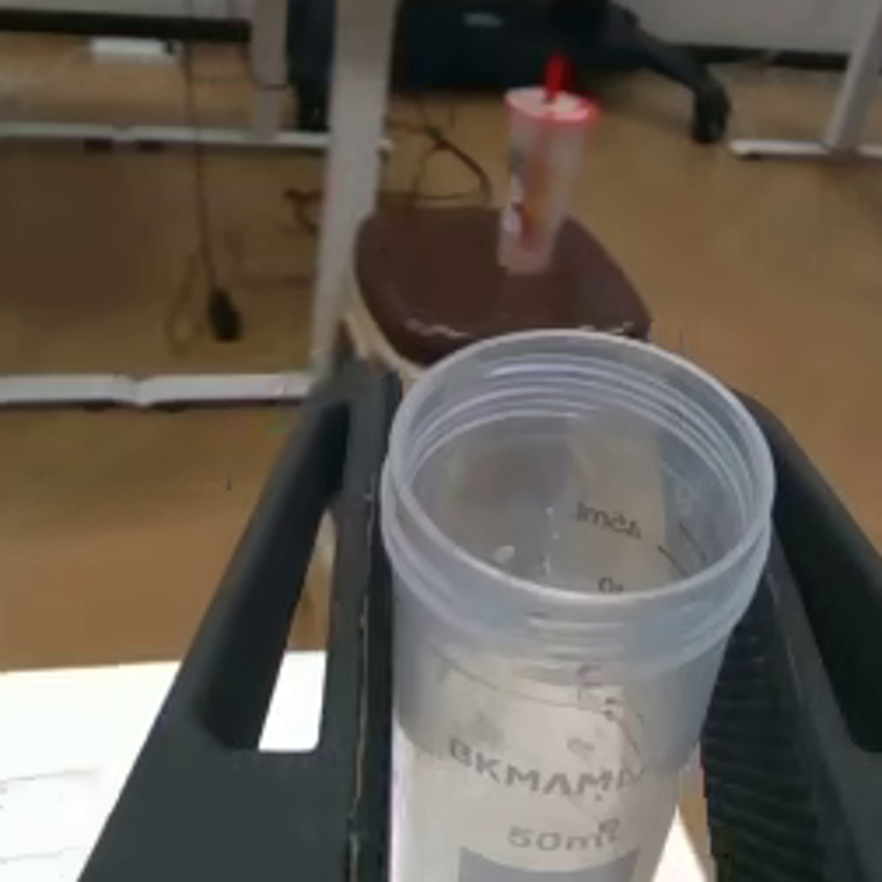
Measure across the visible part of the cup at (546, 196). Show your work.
True span ~ 18.3 cm
Opposite edges: (541, 270), (553, 95)
Span in the image = sqrt((553 - 541)**2 + (270 - 95)**2) = 175 px
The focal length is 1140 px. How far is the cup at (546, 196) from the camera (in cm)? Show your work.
Depth = focal length * true span / span in the image = 1140 * 18.3 / 175 = 119.2 cm
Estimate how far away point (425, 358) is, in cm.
112.1
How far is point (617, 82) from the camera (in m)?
3.06
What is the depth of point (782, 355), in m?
2.08
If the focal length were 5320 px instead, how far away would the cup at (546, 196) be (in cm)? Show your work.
Depth = focal length * true span / span in the image = 5320 * 18.3 / 175 = 556.3 cm
